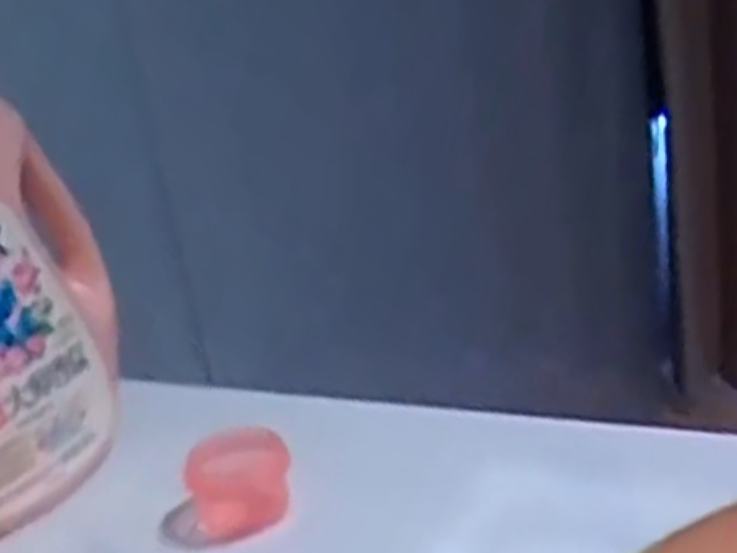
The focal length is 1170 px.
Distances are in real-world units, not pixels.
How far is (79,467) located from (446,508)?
0.556 feet

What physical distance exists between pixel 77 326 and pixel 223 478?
107 millimetres

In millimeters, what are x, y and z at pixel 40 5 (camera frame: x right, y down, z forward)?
(-213, -177, 799)

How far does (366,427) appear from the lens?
538 millimetres

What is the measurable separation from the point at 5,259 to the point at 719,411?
1925mm

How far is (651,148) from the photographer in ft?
6.057

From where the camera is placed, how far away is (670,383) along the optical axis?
2.233 m

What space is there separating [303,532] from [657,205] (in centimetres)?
155.8

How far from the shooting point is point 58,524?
504 mm

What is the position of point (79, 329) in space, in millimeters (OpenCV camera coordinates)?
(-128, 24, 544)

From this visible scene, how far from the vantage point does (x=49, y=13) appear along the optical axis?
79.8 centimetres

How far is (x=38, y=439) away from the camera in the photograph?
0.517m

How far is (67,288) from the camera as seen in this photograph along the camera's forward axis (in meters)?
0.537

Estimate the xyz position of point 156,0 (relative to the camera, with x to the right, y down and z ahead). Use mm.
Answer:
(-133, -175, 767)

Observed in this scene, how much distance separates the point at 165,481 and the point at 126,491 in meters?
0.017

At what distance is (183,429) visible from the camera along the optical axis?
22.47 inches

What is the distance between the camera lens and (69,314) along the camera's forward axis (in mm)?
537

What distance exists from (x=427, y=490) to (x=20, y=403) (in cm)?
17.4
